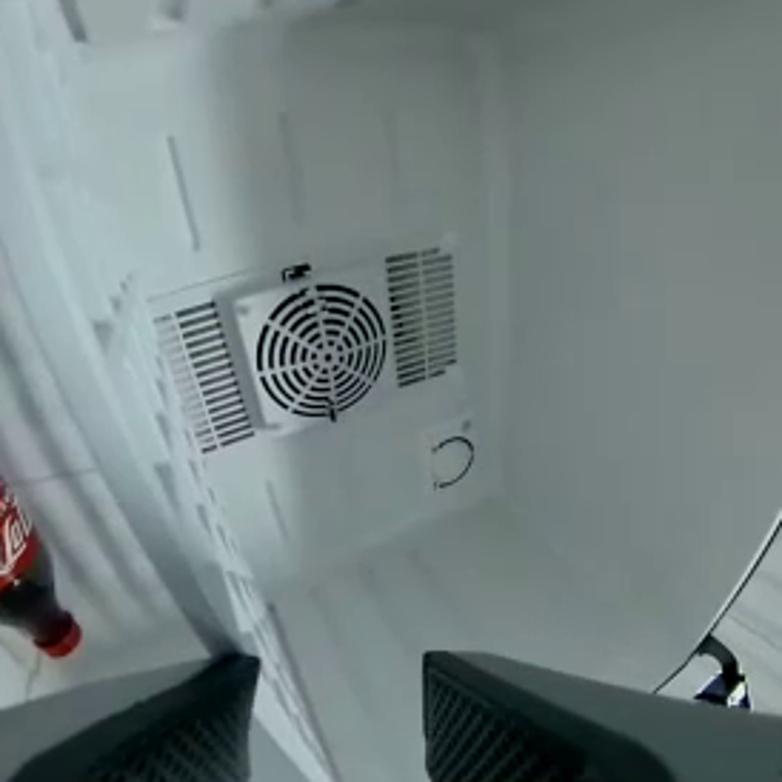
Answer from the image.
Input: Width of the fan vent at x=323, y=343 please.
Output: about 0.078 m
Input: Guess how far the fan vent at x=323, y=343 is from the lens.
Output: about 0.250 m
